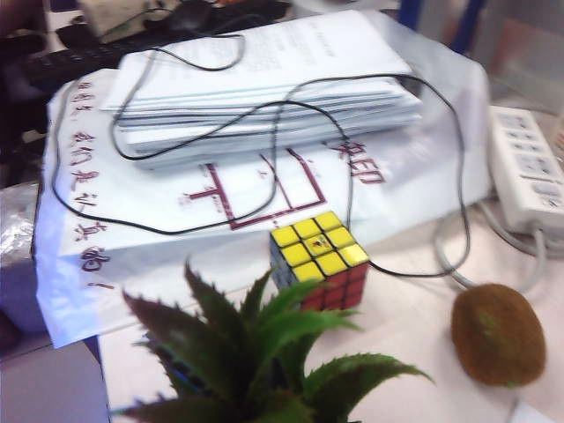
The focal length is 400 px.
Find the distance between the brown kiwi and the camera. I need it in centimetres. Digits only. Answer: 26.2
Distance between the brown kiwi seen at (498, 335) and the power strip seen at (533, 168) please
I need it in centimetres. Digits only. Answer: 20.4
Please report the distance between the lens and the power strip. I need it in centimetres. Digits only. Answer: 39.1
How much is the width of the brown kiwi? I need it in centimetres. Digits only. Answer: 5.8
